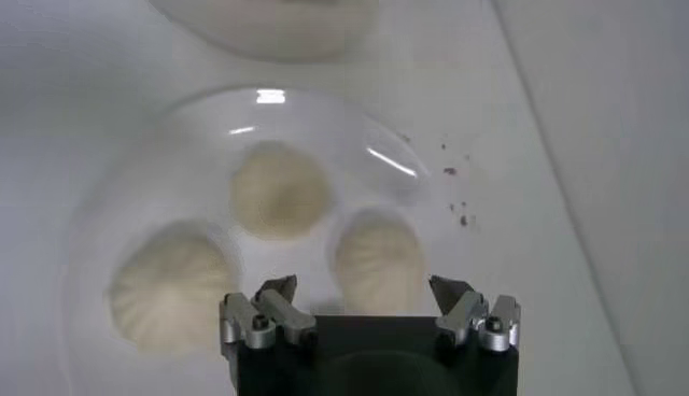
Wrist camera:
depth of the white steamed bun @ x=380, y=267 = 0.33 m
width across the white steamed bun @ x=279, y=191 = 0.08 m
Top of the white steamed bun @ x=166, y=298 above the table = 0.06 m
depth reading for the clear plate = 0.29 m
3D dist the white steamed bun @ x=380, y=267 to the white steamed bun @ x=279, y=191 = 0.12 m
